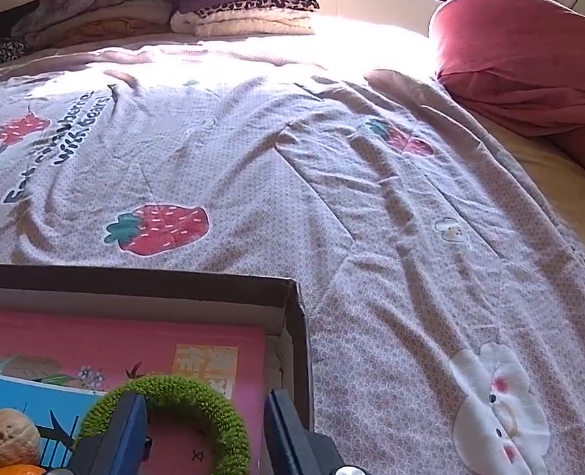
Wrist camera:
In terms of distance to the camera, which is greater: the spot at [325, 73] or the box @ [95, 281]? It would be the spot at [325, 73].
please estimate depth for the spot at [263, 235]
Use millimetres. 273 mm, roughly.
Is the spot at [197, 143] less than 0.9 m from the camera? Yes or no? Yes.
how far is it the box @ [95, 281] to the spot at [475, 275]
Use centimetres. They're about 24.2 cm apart.
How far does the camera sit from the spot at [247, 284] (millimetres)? About 200 mm.
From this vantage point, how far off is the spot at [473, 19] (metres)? 0.555 m.
